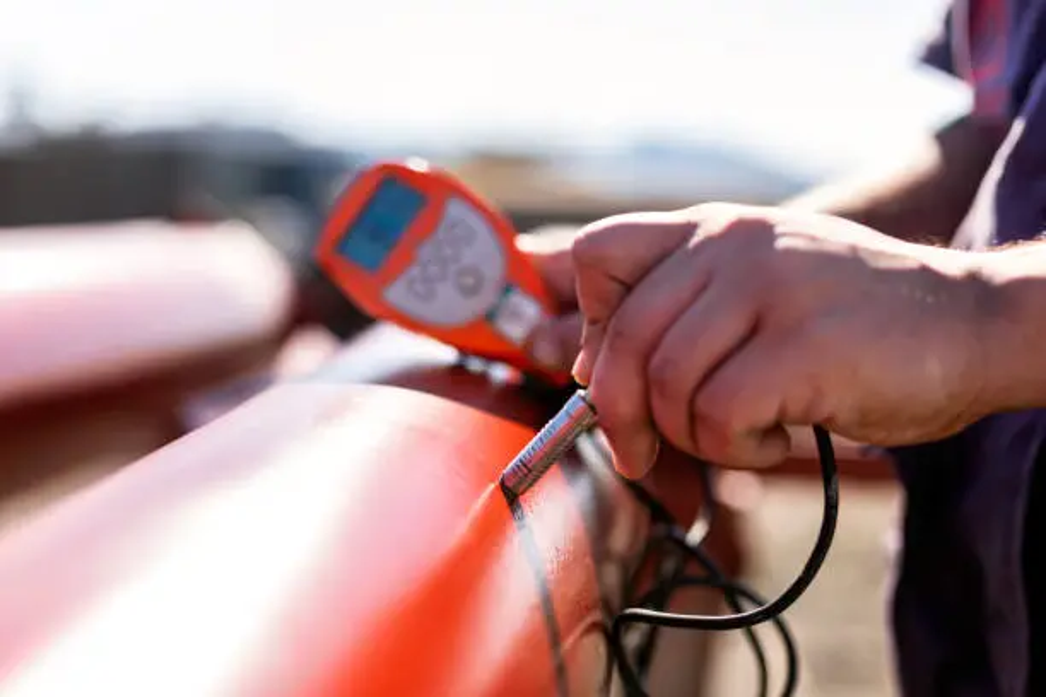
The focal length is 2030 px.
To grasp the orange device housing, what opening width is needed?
Roughly 0.055 meters
